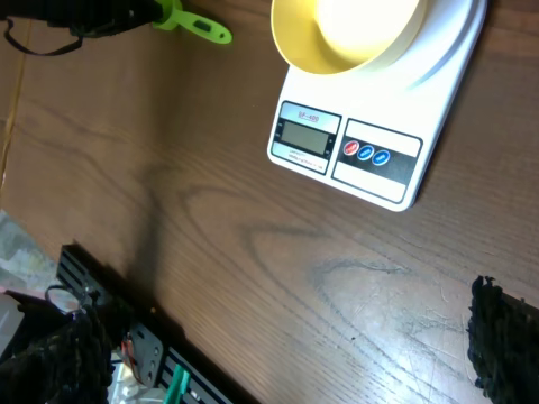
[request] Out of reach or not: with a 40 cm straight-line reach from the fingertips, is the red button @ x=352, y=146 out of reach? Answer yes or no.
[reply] No
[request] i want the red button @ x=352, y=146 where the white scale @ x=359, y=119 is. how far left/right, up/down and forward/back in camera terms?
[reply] Right by 0.5 cm, up by 2.2 cm, back by 0.6 cm
